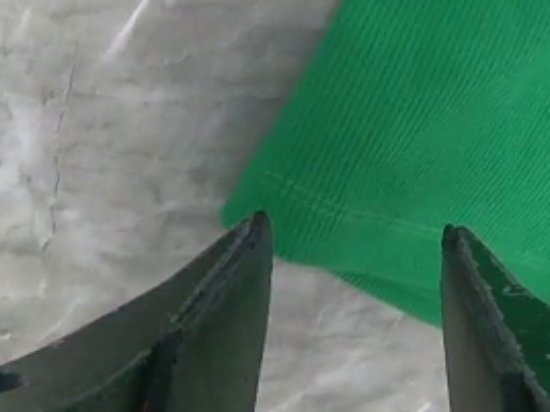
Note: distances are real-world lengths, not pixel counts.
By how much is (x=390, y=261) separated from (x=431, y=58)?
2.08 inches

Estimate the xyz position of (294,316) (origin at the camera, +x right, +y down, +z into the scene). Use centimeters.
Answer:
(0.6, 2.8, 21.1)

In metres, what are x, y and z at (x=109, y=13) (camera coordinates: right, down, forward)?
(-0.032, -0.038, 0.163)

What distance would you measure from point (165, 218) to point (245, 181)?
0.066ft

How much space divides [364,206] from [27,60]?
0.260ft

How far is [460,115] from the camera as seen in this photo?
0.182 metres

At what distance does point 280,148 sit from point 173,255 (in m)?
0.037

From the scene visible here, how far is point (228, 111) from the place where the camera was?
17.9cm

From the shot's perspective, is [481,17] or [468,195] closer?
[481,17]

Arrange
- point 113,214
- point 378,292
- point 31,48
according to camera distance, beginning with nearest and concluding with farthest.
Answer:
point 31,48 < point 113,214 < point 378,292

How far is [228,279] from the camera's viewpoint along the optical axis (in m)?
0.113

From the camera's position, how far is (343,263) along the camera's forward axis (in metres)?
0.196

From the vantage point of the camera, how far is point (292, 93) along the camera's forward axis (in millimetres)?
177

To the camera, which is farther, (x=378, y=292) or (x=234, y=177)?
(x=378, y=292)

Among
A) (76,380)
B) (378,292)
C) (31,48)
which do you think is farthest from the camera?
(378,292)

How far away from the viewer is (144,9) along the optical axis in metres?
0.164

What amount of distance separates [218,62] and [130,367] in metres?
0.101

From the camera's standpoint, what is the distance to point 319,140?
0.180 metres

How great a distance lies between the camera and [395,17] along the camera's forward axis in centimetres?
17.1

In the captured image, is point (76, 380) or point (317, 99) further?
point (317, 99)

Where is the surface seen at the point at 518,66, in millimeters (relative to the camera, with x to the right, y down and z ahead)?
(56, -32, 179)

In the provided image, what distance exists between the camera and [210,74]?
174 mm

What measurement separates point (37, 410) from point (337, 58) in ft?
0.397
